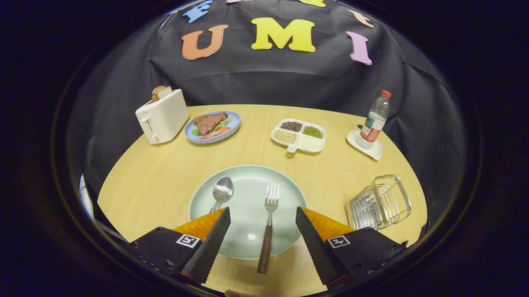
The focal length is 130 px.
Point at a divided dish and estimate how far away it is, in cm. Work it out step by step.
Location: (298, 135)
Edge pixels: (272, 131), (324, 143)
Size in the image = √((324 - 272)² + (143 - 131)²) = 53 px
Physical size ≈ 16.0 cm
Distance = focal length × physical size / size in the image = 130 × 16.0 / 53 = 39.2 cm
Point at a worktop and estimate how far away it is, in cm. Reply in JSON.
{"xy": [156, 181], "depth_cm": 23.6}
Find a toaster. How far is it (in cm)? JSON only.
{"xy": [163, 117], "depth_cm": 29.9}
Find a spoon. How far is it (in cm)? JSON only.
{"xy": [221, 193], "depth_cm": 22.4}
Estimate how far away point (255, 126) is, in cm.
44.9
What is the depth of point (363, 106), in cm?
67.6
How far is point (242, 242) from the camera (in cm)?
15.4
